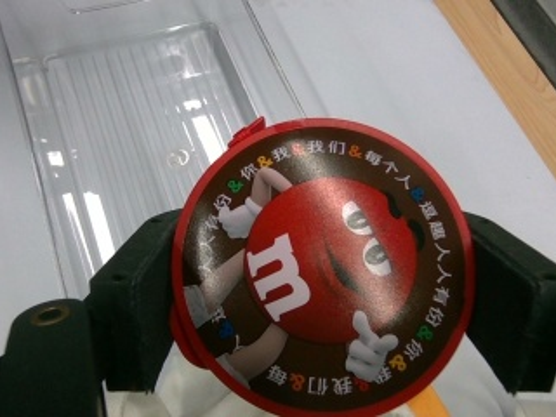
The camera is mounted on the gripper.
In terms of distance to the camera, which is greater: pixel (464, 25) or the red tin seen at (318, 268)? pixel (464, 25)
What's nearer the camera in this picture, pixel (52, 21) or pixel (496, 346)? pixel (496, 346)
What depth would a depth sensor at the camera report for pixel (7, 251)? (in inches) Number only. 10.0
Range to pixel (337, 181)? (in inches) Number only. 3.3
